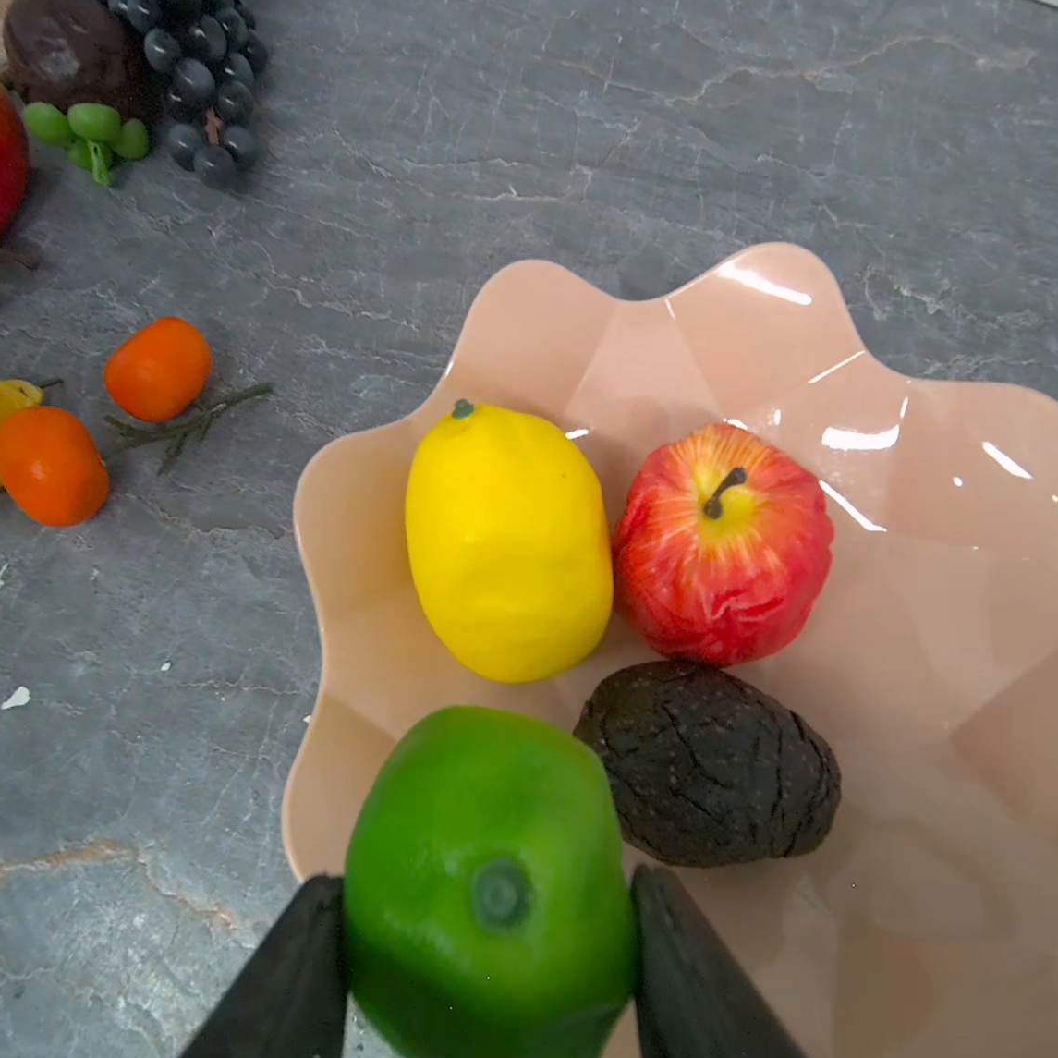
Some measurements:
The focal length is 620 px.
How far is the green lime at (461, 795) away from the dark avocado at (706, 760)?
10.6 centimeters
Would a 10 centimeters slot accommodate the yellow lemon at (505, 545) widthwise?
Yes
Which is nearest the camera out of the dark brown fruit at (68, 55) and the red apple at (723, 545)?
The red apple
